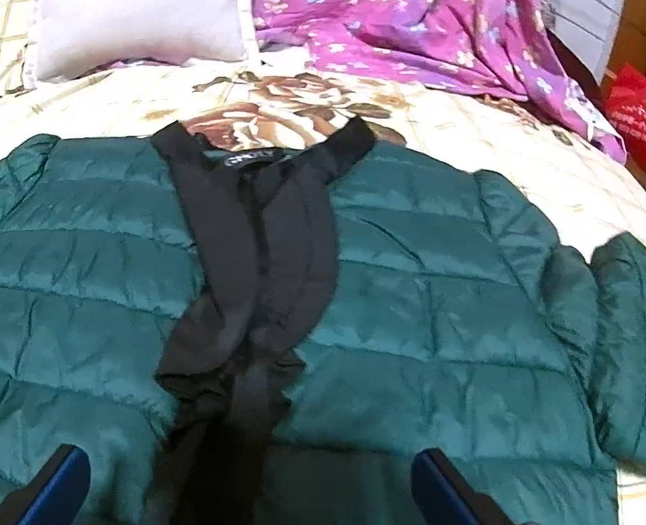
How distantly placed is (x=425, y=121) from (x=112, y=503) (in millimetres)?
485

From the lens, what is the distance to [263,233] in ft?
0.720

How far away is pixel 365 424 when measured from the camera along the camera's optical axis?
0.510 ft

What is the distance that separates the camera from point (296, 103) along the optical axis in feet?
1.429

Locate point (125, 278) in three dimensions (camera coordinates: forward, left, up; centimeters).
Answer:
(19.0, 10.5, -0.6)

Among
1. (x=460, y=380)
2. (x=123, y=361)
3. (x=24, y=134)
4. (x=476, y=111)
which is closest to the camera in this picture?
(x=123, y=361)

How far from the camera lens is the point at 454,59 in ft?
2.405

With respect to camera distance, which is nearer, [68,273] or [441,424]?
[441,424]

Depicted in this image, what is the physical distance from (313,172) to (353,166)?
38 mm

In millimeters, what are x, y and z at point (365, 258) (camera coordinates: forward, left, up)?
(225, -24, 3)

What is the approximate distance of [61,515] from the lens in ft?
0.214

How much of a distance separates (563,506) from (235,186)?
26.0 centimetres

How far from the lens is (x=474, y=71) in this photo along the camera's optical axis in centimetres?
73.3

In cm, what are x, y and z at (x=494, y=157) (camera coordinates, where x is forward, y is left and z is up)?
(42.2, -20.7, 13.1)

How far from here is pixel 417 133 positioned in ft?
1.382

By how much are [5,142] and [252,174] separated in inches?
13.98

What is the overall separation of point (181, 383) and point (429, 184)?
216 mm

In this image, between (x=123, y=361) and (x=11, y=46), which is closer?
(x=123, y=361)

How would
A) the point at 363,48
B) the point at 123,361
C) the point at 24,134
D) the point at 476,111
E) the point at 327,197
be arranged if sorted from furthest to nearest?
the point at 363,48 → the point at 476,111 → the point at 24,134 → the point at 327,197 → the point at 123,361

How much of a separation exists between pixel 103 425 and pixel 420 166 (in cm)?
26.9

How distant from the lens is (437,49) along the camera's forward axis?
73.2 centimetres

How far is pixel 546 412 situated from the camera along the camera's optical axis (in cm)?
16.9
